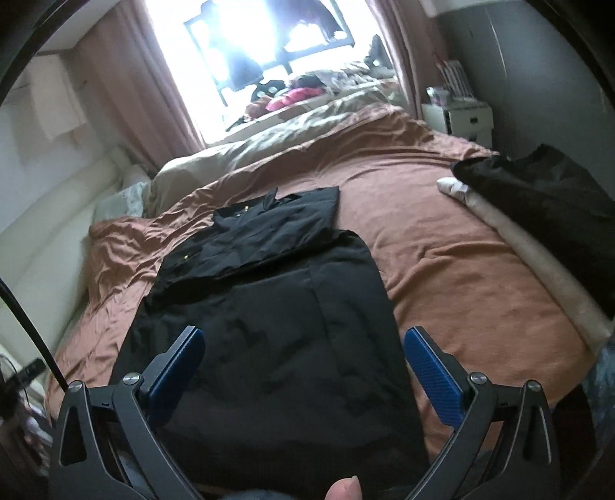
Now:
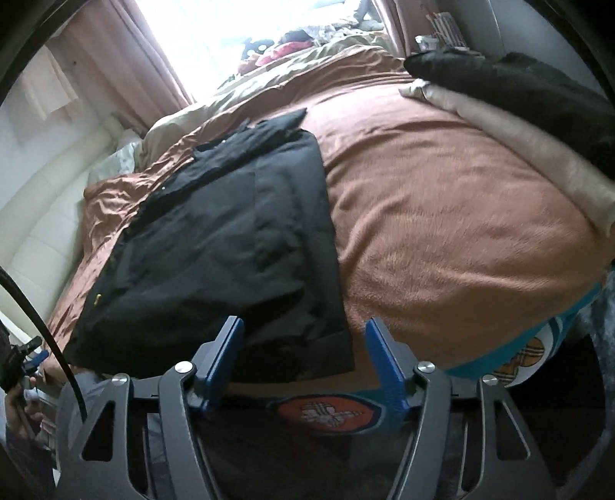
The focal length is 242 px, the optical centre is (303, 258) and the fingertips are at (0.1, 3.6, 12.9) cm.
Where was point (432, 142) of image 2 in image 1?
[481, 276]
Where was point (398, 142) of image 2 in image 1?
[451, 273]
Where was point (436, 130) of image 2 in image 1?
[482, 258]
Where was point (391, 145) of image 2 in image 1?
[445, 277]
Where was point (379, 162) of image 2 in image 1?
[438, 299]
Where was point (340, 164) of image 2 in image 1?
[404, 299]
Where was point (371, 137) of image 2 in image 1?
[428, 265]
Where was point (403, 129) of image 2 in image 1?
[454, 254]
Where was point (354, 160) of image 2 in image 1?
[415, 295]
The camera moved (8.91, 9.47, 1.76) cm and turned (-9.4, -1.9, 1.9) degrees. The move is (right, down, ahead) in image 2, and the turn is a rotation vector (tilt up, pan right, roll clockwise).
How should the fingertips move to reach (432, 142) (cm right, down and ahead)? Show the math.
Same point in image 1: (481, 276)
Lens distortion: too large to triangulate
Depth ≈ 20.8 cm
Right of the camera ≈ 13.8 cm
Down from the camera ≈ -12.3 cm
From the fingertips = (right, down, depth) - fingertips = (13.8, -12.3, 20.8) - (0.1, 3.6, 12.9) = (13.7, -15.9, 7.9) cm
If I closed now, would that point be between the fingertips? no
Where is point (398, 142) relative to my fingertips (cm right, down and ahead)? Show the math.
Same point in image 1: (451, 273)
Lens distortion: too large to triangulate
Depth ≈ 23.0 cm
Right of the camera ≈ 10.5 cm
Down from the camera ≈ -12.8 cm
From the fingertips = (right, down, depth) - fingertips = (10.5, -12.8, 23.0) - (0.1, 3.6, 12.9) = (10.4, -16.4, 10.1) cm
If I closed now, would that point be between the fingertips? no
